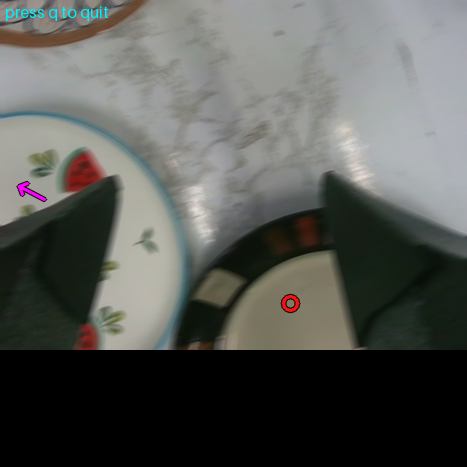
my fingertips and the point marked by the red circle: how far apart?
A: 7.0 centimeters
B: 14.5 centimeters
B
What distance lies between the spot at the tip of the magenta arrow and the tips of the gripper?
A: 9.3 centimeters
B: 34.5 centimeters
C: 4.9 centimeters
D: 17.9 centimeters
D
